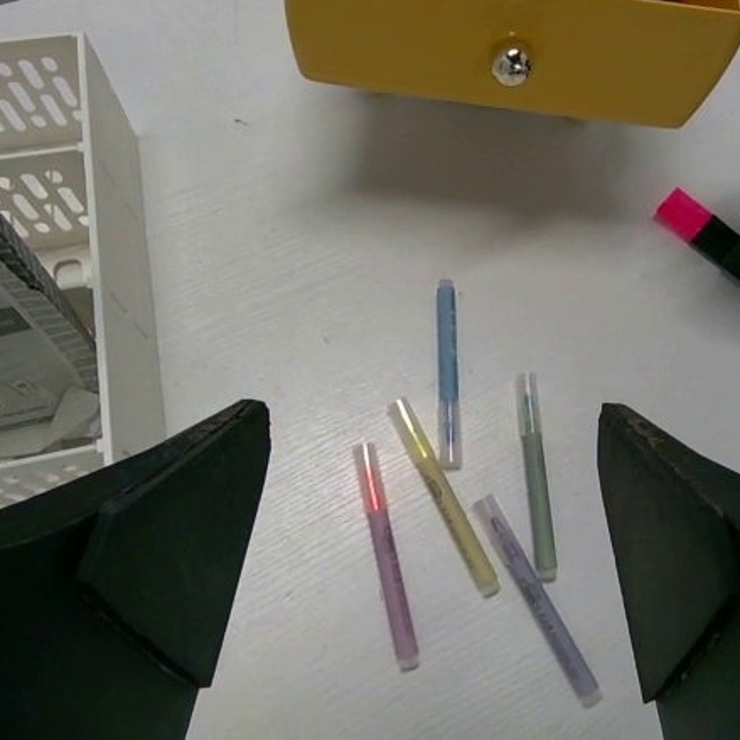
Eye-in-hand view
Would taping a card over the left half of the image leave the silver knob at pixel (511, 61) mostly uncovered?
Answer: yes
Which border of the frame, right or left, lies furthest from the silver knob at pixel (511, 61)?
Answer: left
